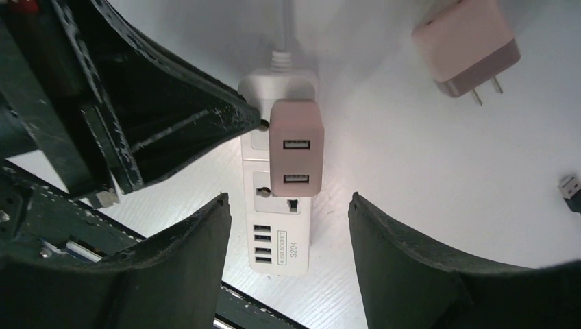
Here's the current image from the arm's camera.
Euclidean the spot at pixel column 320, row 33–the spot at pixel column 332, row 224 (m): 0.149
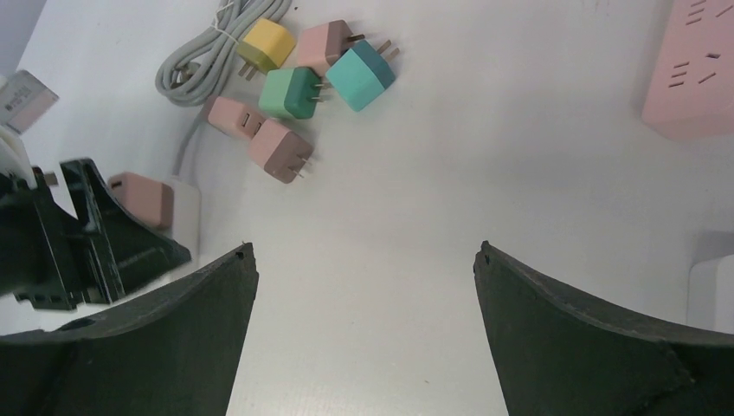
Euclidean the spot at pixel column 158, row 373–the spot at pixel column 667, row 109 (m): 0.276
